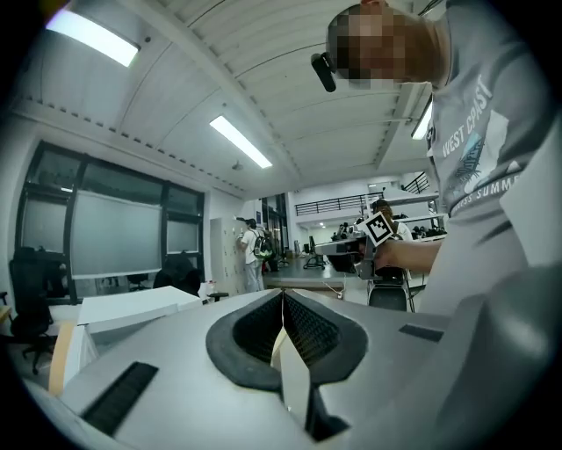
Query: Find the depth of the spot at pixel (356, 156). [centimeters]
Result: 253.6 cm
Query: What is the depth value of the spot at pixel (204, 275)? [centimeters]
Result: 287.7 cm
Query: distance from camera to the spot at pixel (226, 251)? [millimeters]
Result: 2780 mm
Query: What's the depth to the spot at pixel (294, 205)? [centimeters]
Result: 617.5 cm
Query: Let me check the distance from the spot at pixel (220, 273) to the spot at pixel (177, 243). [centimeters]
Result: 116.4 cm
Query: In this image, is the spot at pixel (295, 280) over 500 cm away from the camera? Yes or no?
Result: No
